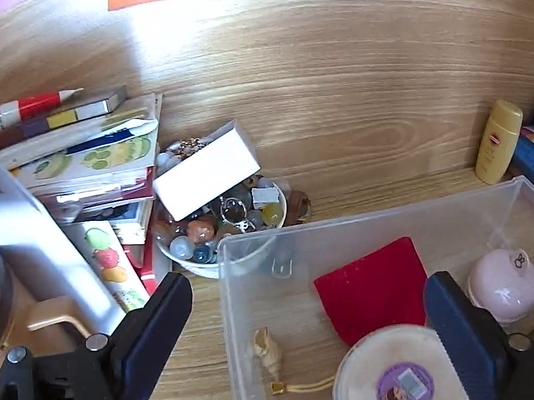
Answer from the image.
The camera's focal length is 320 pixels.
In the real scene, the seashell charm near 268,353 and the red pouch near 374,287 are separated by 8.6 cm, point to point.
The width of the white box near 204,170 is 3.4 cm.
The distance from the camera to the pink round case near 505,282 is 19.8 cm.
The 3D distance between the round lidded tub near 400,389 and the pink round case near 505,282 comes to 12.7 cm.
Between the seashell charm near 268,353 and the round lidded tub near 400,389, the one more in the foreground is the round lidded tub.
